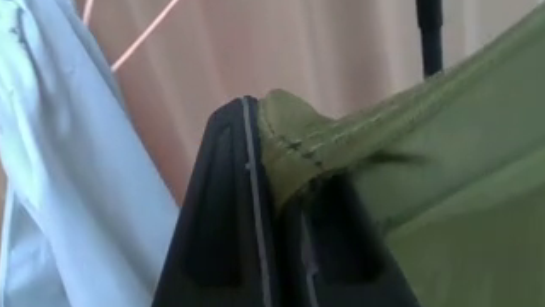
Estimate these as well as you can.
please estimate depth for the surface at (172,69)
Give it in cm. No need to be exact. 76 cm
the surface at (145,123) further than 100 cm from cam nope
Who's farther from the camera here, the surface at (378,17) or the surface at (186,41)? the surface at (378,17)
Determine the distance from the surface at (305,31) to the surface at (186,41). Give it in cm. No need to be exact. 19 cm
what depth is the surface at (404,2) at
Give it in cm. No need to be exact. 92 cm
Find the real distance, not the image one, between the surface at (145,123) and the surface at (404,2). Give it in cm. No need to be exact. 46 cm
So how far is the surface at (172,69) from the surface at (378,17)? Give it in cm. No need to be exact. 35 cm
